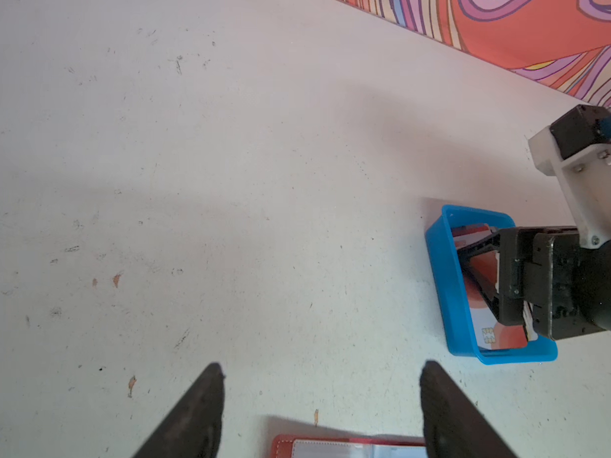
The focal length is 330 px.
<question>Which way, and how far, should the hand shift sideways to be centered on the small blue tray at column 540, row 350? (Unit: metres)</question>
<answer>Right: 0.187 metres.</answer>
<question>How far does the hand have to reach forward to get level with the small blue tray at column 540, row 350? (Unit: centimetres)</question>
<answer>13.5 centimetres.</answer>
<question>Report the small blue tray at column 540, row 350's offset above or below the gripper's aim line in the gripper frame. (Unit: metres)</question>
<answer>Down: 0.153 metres.</answer>
